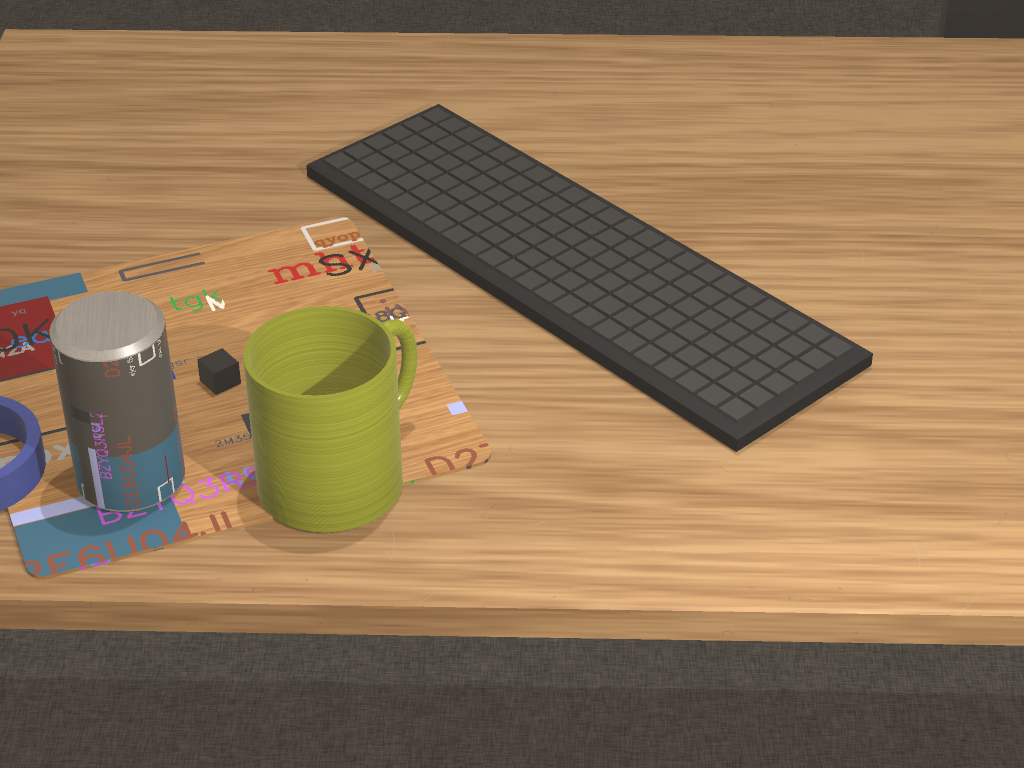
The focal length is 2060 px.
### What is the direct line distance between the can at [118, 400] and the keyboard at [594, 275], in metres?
They're about 0.37 m apart.

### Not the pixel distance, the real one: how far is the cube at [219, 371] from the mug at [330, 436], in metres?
It's about 0.17 m.

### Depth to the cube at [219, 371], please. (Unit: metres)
1.32 m or so.

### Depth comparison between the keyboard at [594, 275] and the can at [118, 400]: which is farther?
The keyboard is more distant.

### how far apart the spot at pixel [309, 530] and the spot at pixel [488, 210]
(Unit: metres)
Looks like 0.34 m.

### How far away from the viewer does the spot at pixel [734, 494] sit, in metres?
Close to 1.26 m.

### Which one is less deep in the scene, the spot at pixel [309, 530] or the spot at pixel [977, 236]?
That would be the spot at pixel [309, 530].

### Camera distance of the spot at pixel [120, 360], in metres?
1.17 m from the camera.

